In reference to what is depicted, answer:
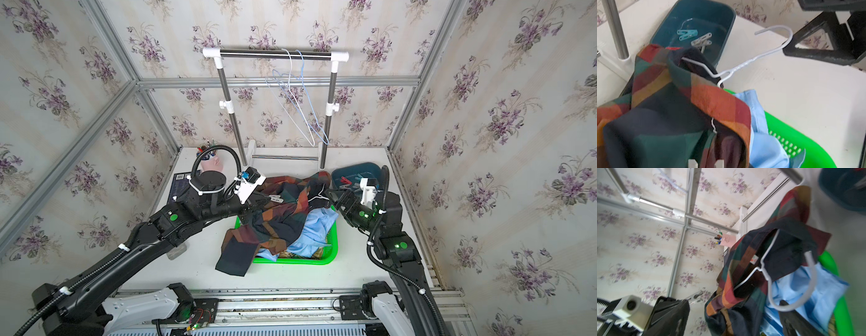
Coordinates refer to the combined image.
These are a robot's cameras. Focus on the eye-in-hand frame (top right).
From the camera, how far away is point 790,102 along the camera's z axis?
1.758 feet

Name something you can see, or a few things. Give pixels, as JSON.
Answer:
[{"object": "white hanger", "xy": [738, 67]}, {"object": "dark plaid long-sleeve shirt", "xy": [649, 161]}]

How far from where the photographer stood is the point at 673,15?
592mm

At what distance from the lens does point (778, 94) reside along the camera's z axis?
0.545 meters

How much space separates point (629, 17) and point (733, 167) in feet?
1.940

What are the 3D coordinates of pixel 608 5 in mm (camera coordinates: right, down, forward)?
(-213, -125, 376)

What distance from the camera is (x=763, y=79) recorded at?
0.568m

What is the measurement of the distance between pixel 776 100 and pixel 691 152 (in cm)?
36.1

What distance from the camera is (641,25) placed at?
0.631 meters

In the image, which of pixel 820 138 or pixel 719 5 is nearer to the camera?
pixel 820 138

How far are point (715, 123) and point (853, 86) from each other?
0.498 metres

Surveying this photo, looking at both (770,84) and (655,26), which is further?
(655,26)

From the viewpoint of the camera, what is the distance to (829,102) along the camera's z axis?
55.6 centimetres

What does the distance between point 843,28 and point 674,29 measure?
0.433 m

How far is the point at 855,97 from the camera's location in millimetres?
577

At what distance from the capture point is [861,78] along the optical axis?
62.2cm

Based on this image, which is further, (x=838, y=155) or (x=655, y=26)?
(x=655, y=26)

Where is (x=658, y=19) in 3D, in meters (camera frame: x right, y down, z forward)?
(-0.218, -0.176, 0.658)
